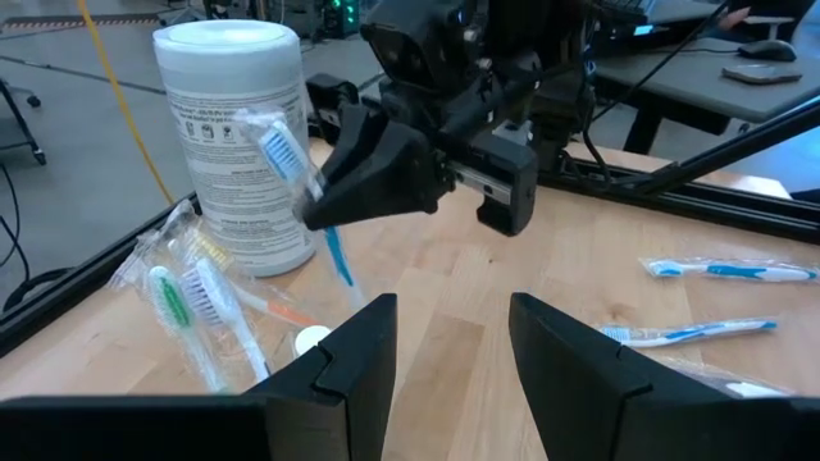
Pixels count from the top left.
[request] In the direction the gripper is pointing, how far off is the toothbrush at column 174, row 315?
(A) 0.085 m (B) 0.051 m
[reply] B
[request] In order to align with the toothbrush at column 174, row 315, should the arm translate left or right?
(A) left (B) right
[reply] A
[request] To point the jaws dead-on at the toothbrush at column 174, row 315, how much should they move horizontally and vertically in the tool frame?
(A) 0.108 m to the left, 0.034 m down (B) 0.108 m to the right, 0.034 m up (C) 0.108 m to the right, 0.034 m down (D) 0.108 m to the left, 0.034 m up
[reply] A
